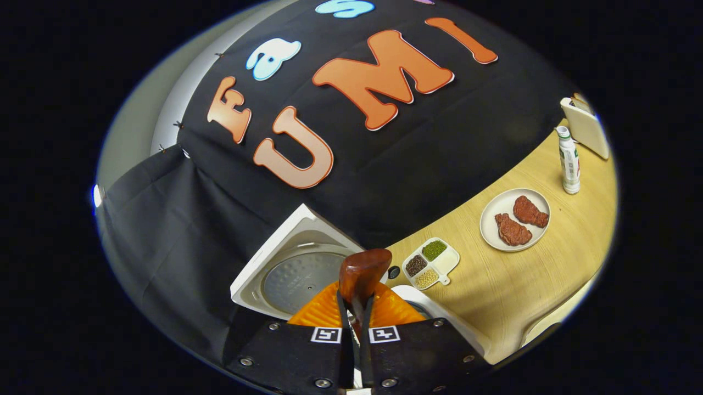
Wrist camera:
<question>Order the spot at (392, 95) and the wooden spoon located at (363, 274) by distance to the camera: which is closest?</question>
<answer>The wooden spoon located at (363, 274)</answer>
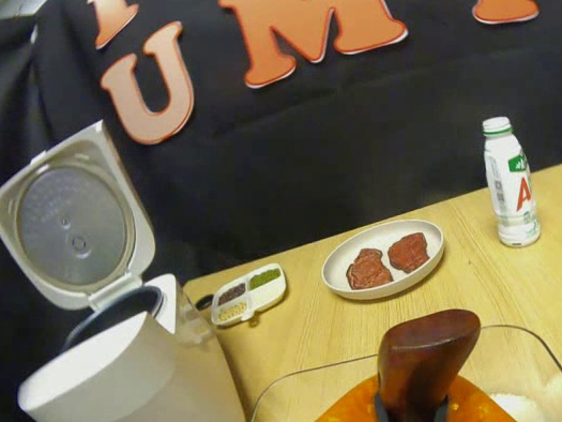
<question>Order the spot at (193, 418) and the spot at (396, 286) by distance to the camera: which is closest?</question>
<answer>The spot at (193, 418)</answer>
